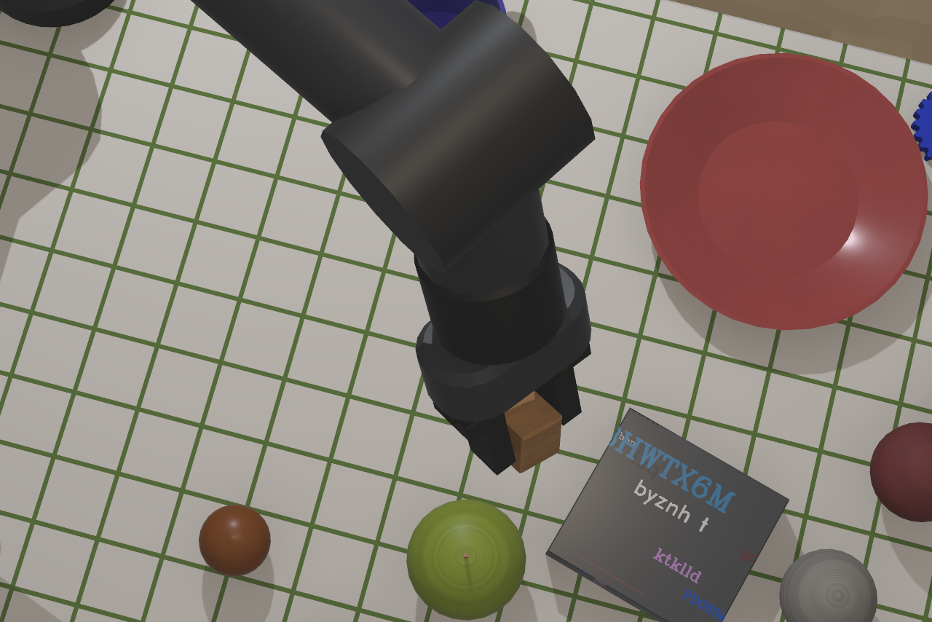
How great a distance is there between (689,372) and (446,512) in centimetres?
18.4

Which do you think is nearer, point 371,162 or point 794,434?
point 371,162

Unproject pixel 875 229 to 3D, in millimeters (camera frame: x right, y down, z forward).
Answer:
(258, -52, 1058)

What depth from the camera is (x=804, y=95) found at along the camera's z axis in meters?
1.073

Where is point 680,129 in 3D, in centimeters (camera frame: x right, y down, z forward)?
(13.6, -11.5, 106.5)

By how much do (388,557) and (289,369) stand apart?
13.3 centimetres

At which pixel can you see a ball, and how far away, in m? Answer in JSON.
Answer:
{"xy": [828, 589], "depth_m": 0.966}

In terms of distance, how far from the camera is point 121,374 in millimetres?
1053

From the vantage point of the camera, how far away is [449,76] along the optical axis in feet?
2.319

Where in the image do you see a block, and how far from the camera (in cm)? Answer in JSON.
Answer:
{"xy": [533, 431], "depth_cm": 89.1}

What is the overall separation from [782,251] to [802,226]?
0.021 metres

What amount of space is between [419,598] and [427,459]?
8.5 centimetres

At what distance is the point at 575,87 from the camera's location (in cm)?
108.9

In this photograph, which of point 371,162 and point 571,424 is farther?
point 571,424

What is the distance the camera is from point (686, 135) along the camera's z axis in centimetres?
106.7

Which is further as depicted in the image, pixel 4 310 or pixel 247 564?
pixel 4 310

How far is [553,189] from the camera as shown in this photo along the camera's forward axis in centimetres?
107.5

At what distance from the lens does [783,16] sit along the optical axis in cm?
201.6

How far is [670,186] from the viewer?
1061 mm
